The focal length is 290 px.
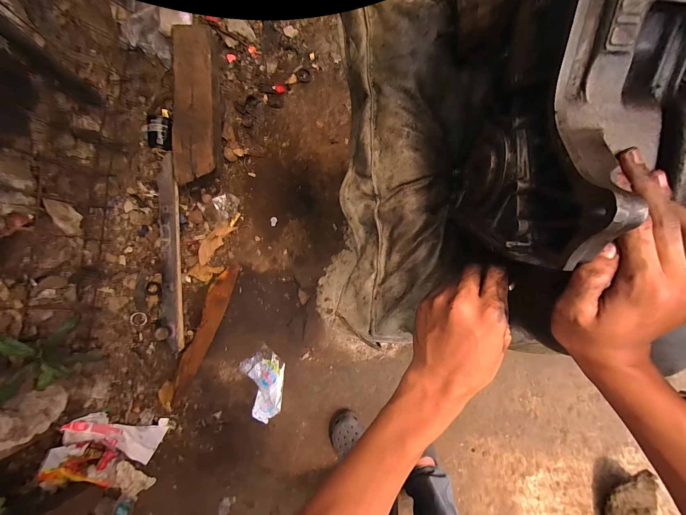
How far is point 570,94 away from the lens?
0.679 feet

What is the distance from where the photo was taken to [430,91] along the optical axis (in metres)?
0.367

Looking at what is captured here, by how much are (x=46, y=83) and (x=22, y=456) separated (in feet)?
3.310

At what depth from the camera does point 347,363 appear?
0.888 meters

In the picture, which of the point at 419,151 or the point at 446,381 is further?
the point at 419,151

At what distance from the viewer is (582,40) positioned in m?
0.196

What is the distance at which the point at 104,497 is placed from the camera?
0.832 metres

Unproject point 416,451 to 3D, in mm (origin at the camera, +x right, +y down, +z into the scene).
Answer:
(60, 158, 237)

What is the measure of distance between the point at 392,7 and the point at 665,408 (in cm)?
49.4

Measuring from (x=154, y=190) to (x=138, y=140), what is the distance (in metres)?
0.146

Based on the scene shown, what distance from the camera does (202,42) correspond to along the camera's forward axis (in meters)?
0.829

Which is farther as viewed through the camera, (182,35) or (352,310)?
(182,35)

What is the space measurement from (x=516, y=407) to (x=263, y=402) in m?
0.757

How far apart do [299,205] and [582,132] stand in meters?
0.791

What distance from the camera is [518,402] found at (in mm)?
878

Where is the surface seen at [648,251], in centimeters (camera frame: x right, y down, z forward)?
(19.4, -0.4, 18.5)

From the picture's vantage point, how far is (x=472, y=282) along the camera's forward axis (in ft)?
0.799

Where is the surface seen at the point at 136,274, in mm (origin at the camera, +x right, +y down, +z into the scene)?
(-587, 50, 827)

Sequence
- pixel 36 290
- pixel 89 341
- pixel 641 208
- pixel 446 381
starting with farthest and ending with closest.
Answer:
pixel 89 341 > pixel 36 290 > pixel 446 381 > pixel 641 208

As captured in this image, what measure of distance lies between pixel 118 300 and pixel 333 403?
0.681 m

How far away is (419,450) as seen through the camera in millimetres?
237

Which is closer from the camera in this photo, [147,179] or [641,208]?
[641,208]

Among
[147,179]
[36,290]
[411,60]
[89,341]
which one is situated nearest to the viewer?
[411,60]
